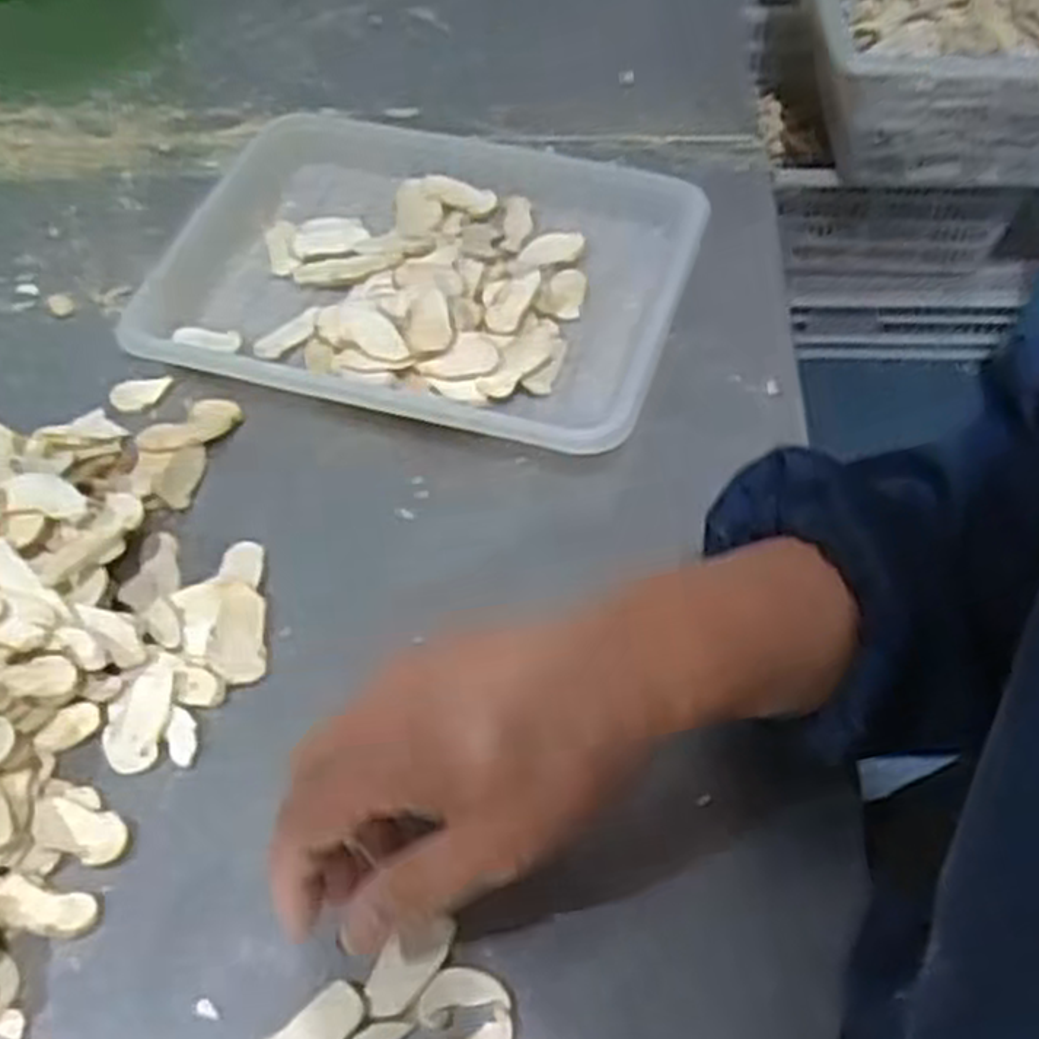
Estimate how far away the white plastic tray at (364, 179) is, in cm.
60.8
